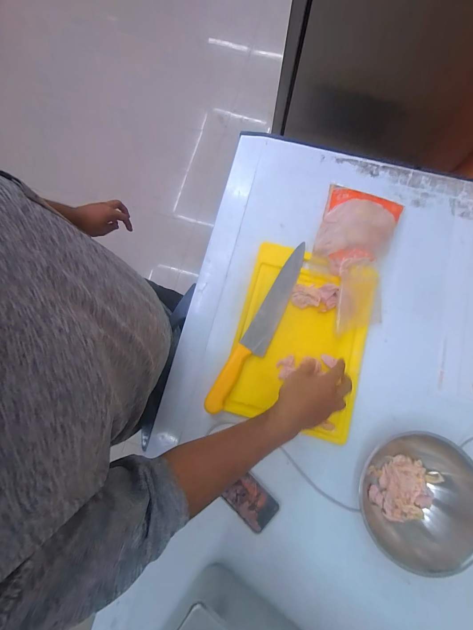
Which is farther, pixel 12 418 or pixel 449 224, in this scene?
pixel 449 224

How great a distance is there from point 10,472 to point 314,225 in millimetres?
603

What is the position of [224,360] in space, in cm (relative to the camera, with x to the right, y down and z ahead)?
(-2.4, 8.9, 52.4)

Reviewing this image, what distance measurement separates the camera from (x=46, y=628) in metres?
0.219

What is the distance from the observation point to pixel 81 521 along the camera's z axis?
24.2cm

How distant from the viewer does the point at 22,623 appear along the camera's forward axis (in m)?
0.195

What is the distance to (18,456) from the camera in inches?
7.54

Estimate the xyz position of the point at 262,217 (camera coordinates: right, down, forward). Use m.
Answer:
(0.058, -0.214, 0.594)

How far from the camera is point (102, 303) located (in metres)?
0.307

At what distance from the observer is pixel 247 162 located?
0.626m

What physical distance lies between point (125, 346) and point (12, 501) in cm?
17.1

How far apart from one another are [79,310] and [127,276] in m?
0.124

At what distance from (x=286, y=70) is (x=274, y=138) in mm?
687

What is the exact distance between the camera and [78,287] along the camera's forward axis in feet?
0.907

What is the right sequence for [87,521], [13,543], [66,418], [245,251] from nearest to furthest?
[13,543]
[66,418]
[87,521]
[245,251]

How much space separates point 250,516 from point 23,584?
1.210 ft

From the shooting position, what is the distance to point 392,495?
19.03 inches

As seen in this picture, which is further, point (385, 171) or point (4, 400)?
point (385, 171)

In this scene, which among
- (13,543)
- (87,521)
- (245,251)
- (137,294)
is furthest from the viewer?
(245,251)

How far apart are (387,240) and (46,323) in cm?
57.5

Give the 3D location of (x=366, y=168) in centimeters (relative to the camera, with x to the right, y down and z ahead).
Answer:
(29.6, -33.3, 61.3)

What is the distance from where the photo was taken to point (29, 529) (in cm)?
19.2

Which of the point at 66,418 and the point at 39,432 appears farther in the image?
the point at 66,418
